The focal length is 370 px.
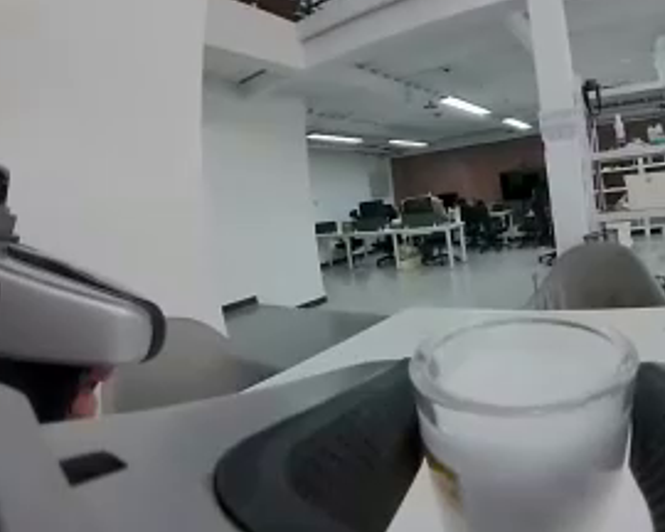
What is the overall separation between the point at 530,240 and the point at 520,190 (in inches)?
37.86

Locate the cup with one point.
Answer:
(520, 451)

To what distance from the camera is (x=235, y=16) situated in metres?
3.060

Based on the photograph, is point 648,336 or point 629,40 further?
point 629,40

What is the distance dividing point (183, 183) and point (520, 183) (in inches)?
226.61

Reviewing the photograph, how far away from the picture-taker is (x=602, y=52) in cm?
298.7

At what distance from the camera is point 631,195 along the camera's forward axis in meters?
1.790

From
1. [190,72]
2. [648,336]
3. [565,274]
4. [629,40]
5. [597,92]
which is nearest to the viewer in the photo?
[648,336]

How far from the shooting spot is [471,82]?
4.476 metres

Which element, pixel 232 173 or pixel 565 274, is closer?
pixel 565 274

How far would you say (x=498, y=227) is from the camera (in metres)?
6.167

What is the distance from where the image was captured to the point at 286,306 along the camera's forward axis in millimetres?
5131

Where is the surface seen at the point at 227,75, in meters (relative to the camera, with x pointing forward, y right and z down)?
(4.226, -1.326, -2.062)

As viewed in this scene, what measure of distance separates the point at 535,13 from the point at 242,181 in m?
3.767

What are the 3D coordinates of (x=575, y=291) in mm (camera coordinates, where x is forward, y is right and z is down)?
(881, 642, 97)

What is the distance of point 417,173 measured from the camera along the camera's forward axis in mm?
6683

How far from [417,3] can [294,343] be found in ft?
9.934

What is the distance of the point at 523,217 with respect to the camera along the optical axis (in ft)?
19.573
